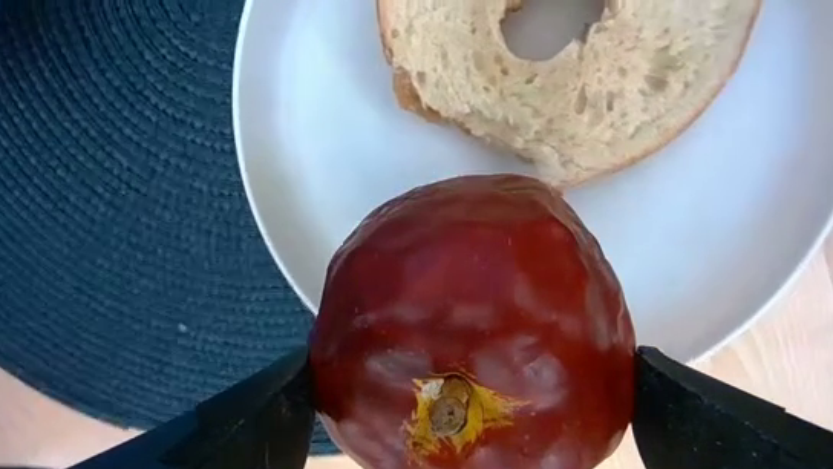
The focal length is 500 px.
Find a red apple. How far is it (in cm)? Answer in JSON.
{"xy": [472, 337], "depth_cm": 8.4}
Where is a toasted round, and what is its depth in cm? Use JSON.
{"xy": [585, 77], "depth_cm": 13.9}
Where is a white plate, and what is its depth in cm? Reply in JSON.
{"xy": [755, 230], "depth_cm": 16.1}
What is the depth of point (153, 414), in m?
0.217
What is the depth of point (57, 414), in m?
0.225
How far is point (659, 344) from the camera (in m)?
0.171
